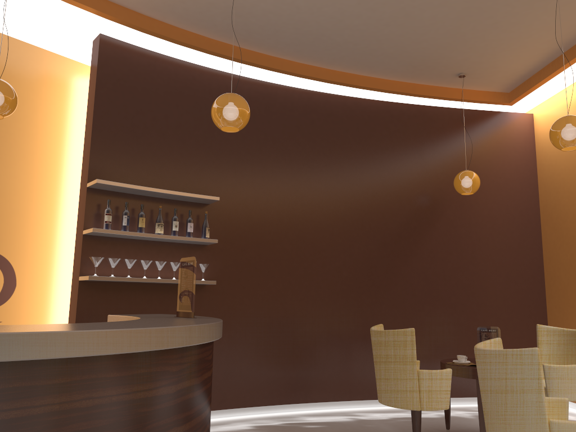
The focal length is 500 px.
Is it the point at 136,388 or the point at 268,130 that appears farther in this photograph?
the point at 268,130

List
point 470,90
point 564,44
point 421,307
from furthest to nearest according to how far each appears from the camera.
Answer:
point 470,90 → point 421,307 → point 564,44

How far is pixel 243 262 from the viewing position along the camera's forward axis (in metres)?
5.50

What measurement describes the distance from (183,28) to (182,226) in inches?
81.3

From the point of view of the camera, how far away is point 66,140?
5.34m

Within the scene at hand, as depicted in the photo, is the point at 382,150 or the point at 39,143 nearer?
the point at 39,143

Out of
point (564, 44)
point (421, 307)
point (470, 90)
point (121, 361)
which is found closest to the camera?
point (121, 361)

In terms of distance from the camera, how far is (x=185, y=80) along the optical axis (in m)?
5.44

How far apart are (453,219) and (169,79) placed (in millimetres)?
3864

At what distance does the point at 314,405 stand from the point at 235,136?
10.5 feet

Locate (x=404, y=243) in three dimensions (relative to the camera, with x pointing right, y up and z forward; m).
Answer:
(1.45, -0.34, 6.22)

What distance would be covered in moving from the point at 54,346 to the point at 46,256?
3586 millimetres

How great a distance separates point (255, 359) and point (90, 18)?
3.83m

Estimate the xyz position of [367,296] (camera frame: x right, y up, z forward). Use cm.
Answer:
(96, -96, 599)

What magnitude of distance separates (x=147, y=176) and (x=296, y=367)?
263 cm

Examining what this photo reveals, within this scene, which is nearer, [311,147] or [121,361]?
[121,361]

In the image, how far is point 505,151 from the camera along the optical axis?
6.68 meters

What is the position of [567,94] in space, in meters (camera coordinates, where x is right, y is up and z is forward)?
(3.44, 1.50, 6.14)

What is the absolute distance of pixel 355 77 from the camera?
20.2 ft

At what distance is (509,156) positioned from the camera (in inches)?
263

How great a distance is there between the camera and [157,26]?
5.03 meters

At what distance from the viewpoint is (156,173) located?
5115 mm

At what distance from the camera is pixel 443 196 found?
6.43 m
